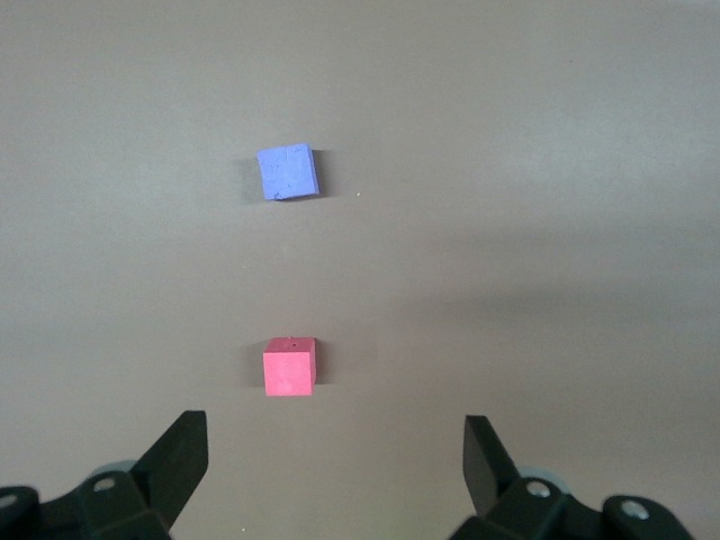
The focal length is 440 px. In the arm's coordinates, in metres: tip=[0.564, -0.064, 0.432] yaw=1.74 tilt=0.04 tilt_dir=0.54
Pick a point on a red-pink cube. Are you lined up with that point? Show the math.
Red-pink cube: at (290, 366)
Going straight down, the gripper lands at: (351, 281)
Gap right in the image ≈ -0.080 m
Gap up in the image ≈ -0.102 m
Image right, in the arm's axes = (cos(yaw), sin(yaw)) = (cos(1.74), sin(1.74)) = (-0.168, 0.986)
Image up, in the arm's axes = (-sin(yaw), cos(yaw)) = (-0.986, -0.168)
Move = gap right × image right + gap up × image up = -0.080 × (-0.168, 0.986) + (-0.102) × (-0.986, -0.168) = (0.114, -0.062) m
Goal = tip + move = (0.564, -0.064) + (0.114, -0.062) = (0.678, -0.126) m
Distance to move = √(0.114² + (-0.062)²) = 0.130 m
Lined up (within 0.02 m)? 0.130 ≥ 0.02, so no
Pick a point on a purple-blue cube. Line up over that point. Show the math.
Purple-blue cube: at (288, 173)
Going straight down, the gripper lands at: (351, 281)
Gap right in the image ≈ -0.071 m
Gap up in the image ≈ 0.139 m
Image right, in the arm's axes = (cos(yaw), sin(yaw)) = (cos(1.74), sin(1.74)) = (-0.168, 0.986)
Image up, in the arm's axes = (-sin(yaw), cos(yaw)) = (-0.986, -0.168)
Move = gap right × image right + gap up × image up = -0.071 × (-0.168, 0.986) + 0.139 × (-0.986, -0.168) = (-0.125, -0.093) m
Goal = tip + move = (0.564, -0.064) + (-0.125, -0.093) = (0.439, -0.157) m
Distance to move = √((-0.125)² + (-0.093)²) = 0.156 m
Lined up before moving (within 0.02 m)? 0.156 ≥ 0.02, so no
